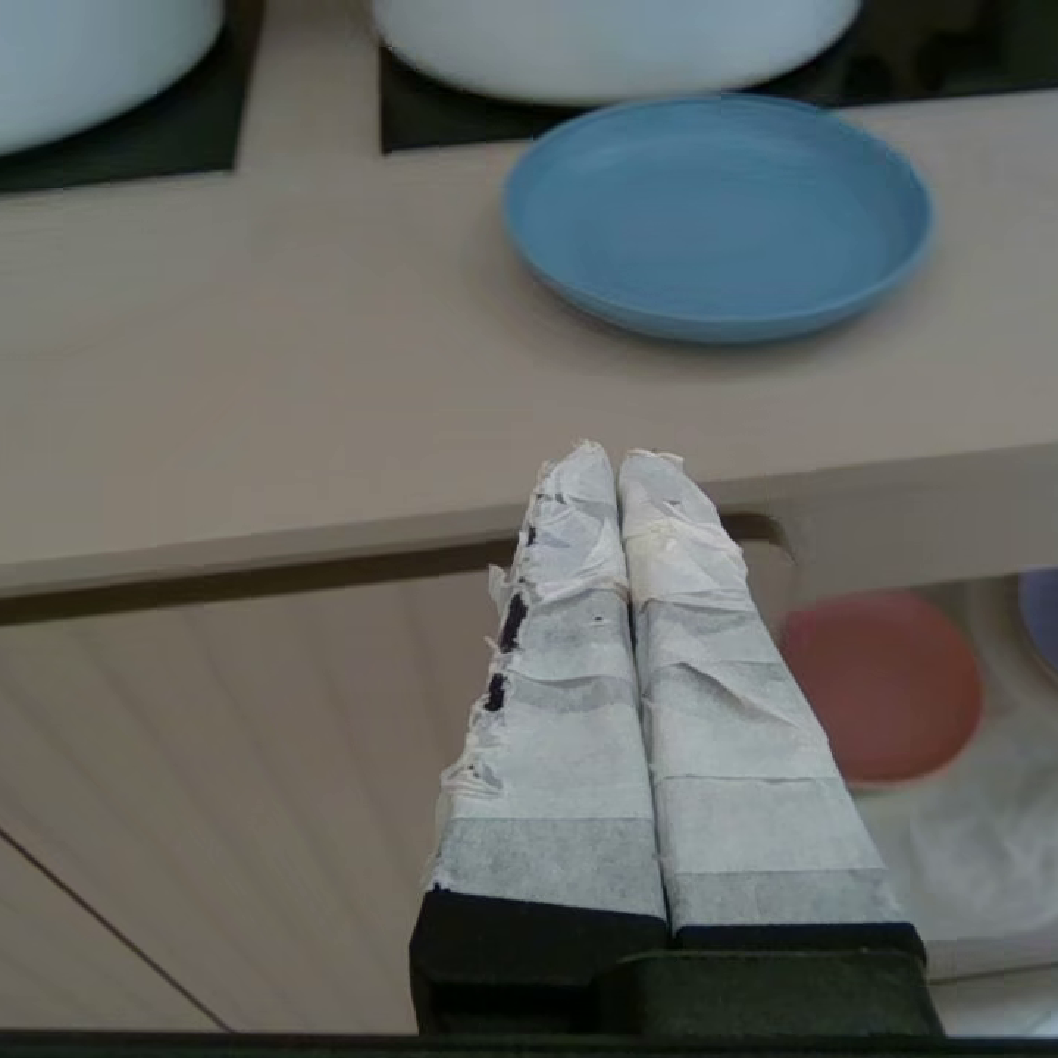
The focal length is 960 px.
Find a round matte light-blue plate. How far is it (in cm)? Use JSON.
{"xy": [719, 218], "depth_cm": 46.5}
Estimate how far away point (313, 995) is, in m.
0.74
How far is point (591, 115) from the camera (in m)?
0.49
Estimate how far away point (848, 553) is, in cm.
40.7
